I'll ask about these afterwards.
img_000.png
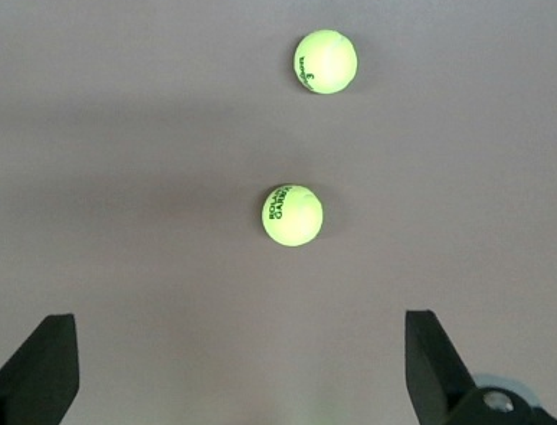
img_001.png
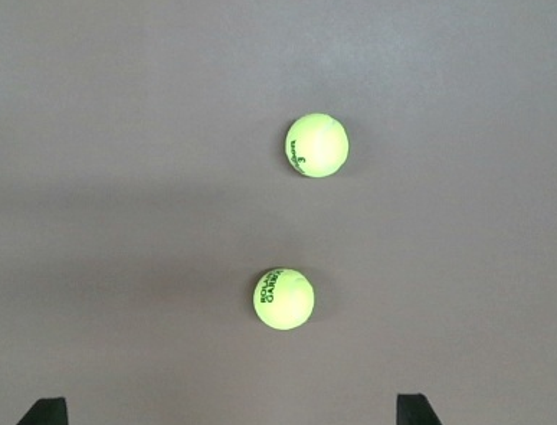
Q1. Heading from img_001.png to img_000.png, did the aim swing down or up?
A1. down

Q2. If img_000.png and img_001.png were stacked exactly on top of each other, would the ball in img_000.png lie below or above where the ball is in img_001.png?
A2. above

